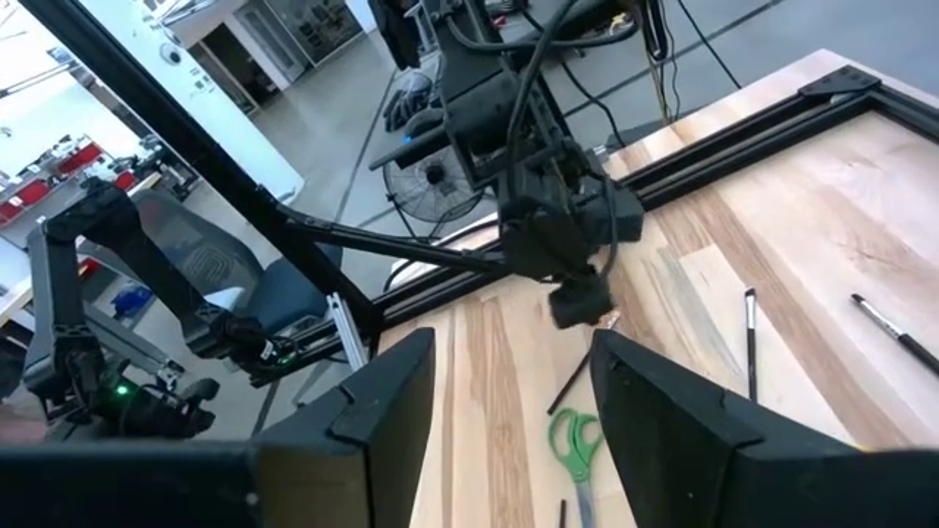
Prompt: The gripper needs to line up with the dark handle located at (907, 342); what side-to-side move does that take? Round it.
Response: right by 33 centimetres

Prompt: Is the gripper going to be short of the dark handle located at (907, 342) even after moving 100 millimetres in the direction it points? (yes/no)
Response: yes

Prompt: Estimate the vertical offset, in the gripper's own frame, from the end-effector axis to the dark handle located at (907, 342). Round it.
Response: down by 13 centimetres

